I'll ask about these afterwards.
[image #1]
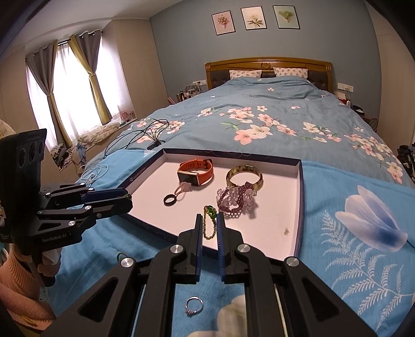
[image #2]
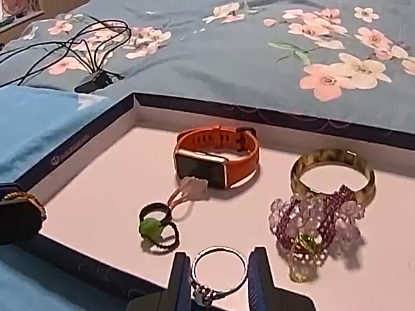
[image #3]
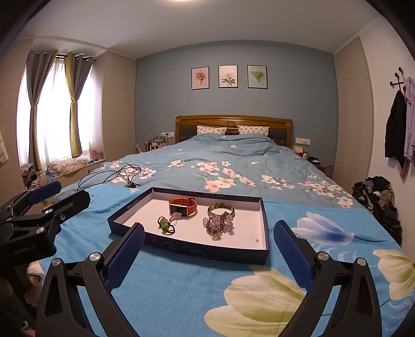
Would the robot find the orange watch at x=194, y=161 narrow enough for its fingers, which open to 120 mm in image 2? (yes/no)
yes

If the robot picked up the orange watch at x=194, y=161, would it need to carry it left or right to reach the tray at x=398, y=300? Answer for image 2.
right

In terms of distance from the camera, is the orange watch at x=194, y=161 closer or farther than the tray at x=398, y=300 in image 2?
farther

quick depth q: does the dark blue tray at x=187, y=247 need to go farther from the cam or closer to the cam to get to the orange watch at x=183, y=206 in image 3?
farther

